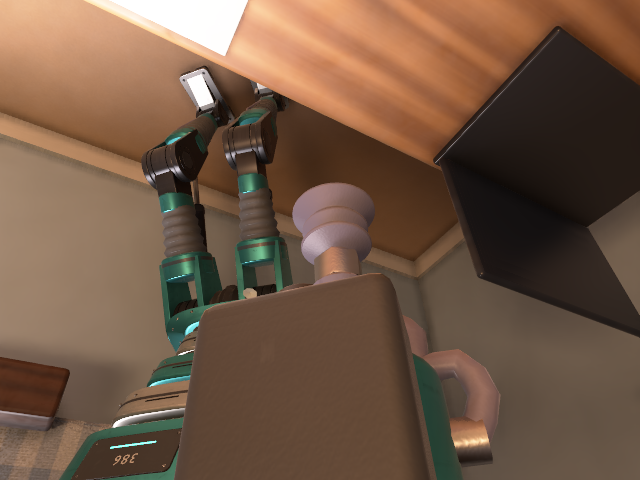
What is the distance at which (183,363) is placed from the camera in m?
0.759

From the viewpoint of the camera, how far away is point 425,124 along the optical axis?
63.3 cm

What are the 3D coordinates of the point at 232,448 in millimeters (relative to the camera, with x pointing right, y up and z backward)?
(-11, -26, -55)

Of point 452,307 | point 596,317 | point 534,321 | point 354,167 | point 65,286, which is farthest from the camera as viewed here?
point 452,307

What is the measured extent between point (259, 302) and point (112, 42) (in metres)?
1.445

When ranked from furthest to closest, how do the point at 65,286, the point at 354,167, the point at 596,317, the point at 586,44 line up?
the point at 354,167
the point at 65,286
the point at 596,317
the point at 586,44

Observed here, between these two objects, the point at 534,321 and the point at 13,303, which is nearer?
the point at 13,303

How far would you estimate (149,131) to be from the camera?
1488 millimetres

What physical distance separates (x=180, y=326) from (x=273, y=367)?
909 millimetres

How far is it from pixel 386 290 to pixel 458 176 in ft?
2.012

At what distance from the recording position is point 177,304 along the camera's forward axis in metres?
1.007

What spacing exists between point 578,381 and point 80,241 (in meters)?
1.472

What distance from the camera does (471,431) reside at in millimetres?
83

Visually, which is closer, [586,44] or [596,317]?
[586,44]

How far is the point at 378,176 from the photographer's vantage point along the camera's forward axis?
5.474 feet

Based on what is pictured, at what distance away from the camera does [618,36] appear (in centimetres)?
54.7

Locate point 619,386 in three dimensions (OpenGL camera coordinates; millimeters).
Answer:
(766, -375, -1141)

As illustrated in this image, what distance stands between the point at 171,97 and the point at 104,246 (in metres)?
0.503

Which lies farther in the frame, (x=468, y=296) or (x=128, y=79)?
(x=468, y=296)

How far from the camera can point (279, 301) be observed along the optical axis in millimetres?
68

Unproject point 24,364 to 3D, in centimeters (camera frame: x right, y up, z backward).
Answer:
(-56.5, -23.8, -85.3)

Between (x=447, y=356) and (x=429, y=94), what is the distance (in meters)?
0.562

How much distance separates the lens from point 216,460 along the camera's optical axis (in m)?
0.055
